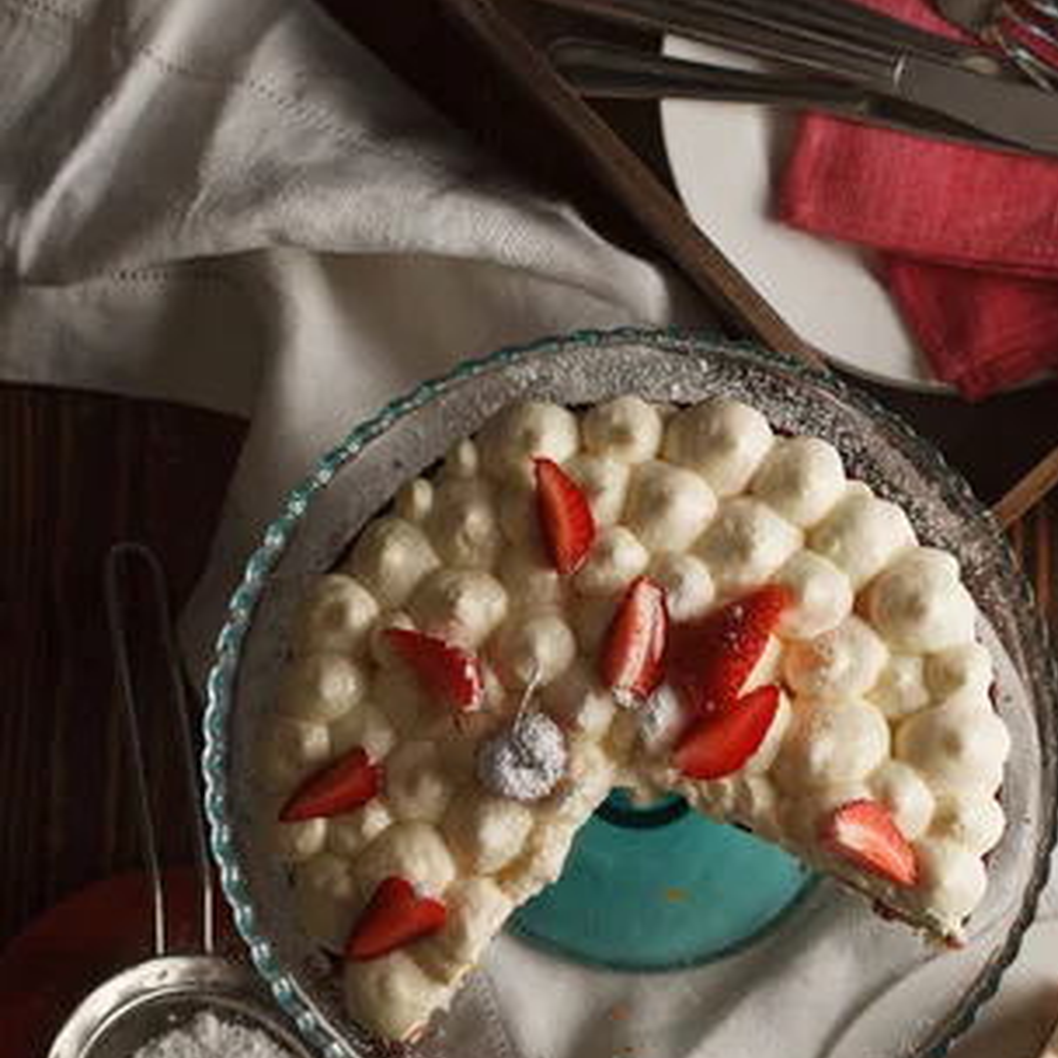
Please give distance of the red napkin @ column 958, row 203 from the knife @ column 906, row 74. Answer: Roughly 0.05m
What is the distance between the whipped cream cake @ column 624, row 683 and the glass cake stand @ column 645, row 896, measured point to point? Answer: Roughly 0.19m
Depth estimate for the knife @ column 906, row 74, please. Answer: Roughly 1.21m
